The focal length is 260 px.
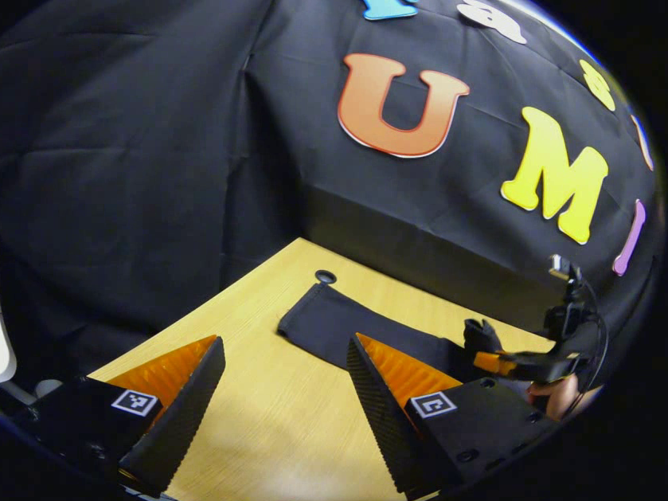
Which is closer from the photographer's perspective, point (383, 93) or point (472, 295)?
point (383, 93)

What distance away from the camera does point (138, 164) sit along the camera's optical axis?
407mm

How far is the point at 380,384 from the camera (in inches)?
3.85

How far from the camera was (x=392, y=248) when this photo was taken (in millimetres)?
650

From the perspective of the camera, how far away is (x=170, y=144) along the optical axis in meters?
0.443

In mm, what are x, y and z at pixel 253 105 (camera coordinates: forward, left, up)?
(543, 196, 432)

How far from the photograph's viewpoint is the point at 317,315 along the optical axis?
454 millimetres

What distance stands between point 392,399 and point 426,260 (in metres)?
0.594

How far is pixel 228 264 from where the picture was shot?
0.768 meters

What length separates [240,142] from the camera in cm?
58.1

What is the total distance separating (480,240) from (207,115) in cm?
75.0

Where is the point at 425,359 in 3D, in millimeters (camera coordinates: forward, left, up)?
(430, -184, -236)

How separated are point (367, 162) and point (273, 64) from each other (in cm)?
38.9

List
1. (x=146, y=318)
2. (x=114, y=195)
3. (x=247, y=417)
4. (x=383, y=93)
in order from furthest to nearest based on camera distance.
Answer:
(x=146, y=318) > (x=383, y=93) > (x=114, y=195) > (x=247, y=417)

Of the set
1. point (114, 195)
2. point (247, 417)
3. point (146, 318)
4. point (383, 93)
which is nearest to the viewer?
point (247, 417)

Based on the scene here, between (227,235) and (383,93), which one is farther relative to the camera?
(227,235)

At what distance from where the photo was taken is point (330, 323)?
1.466 ft

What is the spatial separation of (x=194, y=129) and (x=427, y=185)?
0.572 m

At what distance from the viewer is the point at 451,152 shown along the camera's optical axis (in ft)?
1.682

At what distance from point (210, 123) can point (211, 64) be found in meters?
0.182

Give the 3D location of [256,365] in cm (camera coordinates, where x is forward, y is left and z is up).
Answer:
(31.9, 10.4, -18.8)

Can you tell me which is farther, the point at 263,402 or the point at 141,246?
the point at 141,246

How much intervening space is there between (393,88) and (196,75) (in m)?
0.469
